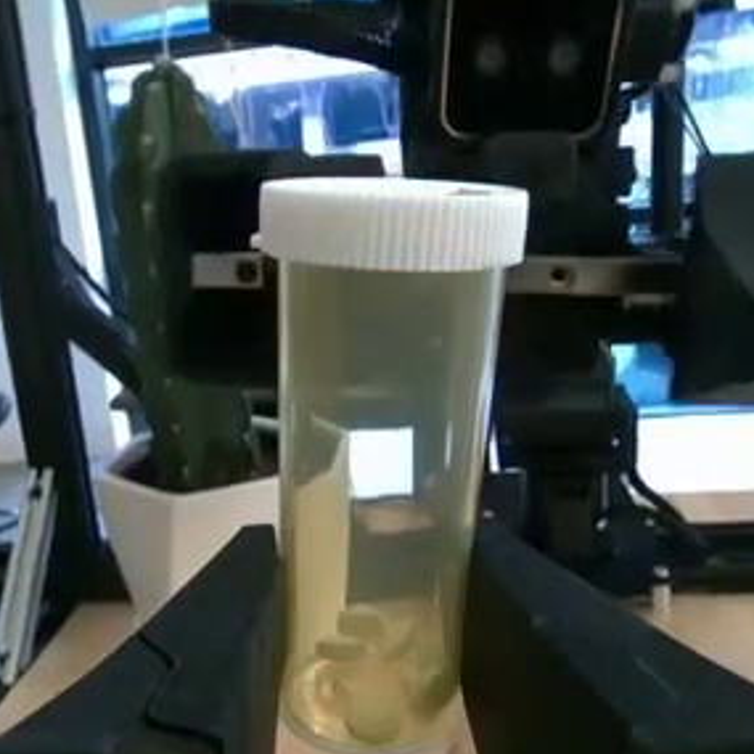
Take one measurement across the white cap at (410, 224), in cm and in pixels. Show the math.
Physical size ≈ 2.6 cm
Endpoints: (260, 224), (525, 224)
Size in pixels = 525 - 260 = 265 px
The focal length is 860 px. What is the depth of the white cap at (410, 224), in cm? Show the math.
Distance = focal length · physical size / size in pixels = 860 · 2.6 / 265 = 8.4 cm
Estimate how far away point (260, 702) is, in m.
0.078
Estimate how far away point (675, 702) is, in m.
0.062
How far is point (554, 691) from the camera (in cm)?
6.9
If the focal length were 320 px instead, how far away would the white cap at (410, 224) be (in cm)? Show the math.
Distance = focal length · physical size / size in pixels = 320 · 2.6 / 265 = 3.1 cm
